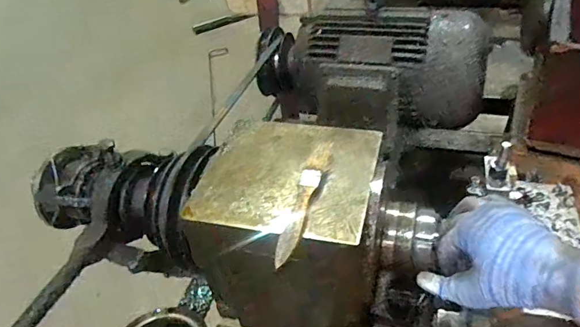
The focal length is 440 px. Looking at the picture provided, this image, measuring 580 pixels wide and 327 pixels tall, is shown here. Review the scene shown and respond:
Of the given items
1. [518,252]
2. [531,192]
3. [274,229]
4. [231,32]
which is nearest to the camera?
[518,252]

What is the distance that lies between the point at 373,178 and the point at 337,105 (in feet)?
0.853

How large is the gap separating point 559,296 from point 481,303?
5.7 centimetres

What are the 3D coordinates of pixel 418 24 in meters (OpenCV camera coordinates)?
(0.200, -0.215, 0.674)

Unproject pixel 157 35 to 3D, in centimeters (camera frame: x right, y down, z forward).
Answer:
(-47.6, -46.3, 160.9)

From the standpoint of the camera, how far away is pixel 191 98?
1639 mm

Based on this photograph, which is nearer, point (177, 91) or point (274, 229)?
point (274, 229)

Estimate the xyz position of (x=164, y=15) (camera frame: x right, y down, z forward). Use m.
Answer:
(-0.454, -0.538, 1.616)

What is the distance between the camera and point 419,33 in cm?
66.5

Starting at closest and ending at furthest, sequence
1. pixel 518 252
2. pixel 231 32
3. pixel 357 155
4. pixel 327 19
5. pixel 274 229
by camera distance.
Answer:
1. pixel 518 252
2. pixel 274 229
3. pixel 357 155
4. pixel 327 19
5. pixel 231 32

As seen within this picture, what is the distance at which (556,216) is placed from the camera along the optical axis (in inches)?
19.08

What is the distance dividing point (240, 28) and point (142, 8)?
13.96 inches

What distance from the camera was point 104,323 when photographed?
165.4cm

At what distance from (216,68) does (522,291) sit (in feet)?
4.696

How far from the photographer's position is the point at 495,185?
0.484 meters

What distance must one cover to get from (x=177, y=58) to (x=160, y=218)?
1243mm

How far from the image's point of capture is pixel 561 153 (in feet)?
1.956

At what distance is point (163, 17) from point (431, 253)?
1.469m

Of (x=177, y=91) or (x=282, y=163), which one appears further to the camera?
(x=177, y=91)

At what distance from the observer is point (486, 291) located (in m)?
0.344

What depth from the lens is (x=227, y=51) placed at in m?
1.597

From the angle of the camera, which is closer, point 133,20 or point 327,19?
point 327,19

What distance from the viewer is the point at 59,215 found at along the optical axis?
561 mm
